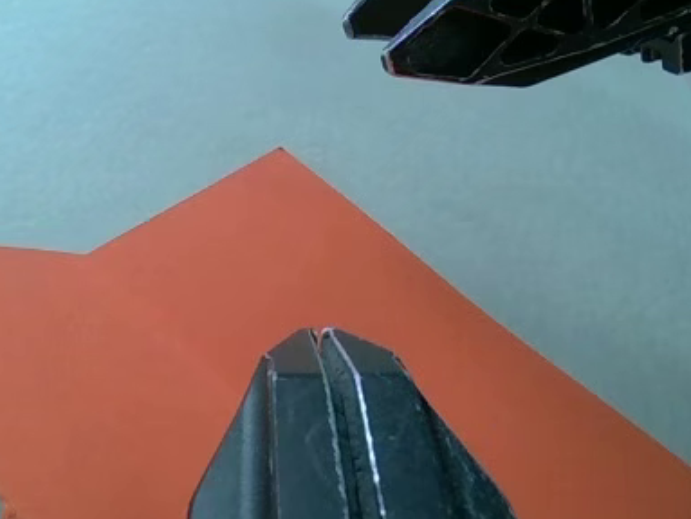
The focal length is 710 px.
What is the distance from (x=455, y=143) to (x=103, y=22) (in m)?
0.125

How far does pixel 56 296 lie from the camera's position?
0.143 metres

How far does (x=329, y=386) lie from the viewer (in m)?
0.073

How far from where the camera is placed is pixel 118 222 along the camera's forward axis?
176 millimetres

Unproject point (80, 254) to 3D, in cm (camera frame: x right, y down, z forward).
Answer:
(-6.1, -0.1, 15.9)

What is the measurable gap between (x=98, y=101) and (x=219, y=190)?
5.0 centimetres

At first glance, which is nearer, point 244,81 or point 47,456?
point 47,456

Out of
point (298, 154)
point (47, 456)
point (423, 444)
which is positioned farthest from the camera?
point (298, 154)

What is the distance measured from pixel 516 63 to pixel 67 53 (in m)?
0.142

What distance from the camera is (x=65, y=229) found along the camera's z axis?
17.0 cm

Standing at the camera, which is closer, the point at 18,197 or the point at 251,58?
the point at 18,197

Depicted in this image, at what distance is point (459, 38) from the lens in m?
0.148

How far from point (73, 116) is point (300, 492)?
17.1 cm

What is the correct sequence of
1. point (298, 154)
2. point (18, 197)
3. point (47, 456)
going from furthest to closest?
1. point (298, 154)
2. point (18, 197)
3. point (47, 456)

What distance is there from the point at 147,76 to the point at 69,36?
0.097 ft

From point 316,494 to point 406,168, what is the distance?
17.8cm

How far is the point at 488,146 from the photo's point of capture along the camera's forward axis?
252mm

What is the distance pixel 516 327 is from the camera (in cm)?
19.5

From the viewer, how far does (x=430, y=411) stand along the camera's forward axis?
73 mm

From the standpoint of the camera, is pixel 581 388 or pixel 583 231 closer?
pixel 581 388

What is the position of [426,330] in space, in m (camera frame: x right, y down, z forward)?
(0.019, 0.018, 0.178)

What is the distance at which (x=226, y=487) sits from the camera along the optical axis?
63 millimetres

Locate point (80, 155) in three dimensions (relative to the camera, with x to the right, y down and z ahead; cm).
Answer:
(-7.3, -2.9, 19.1)
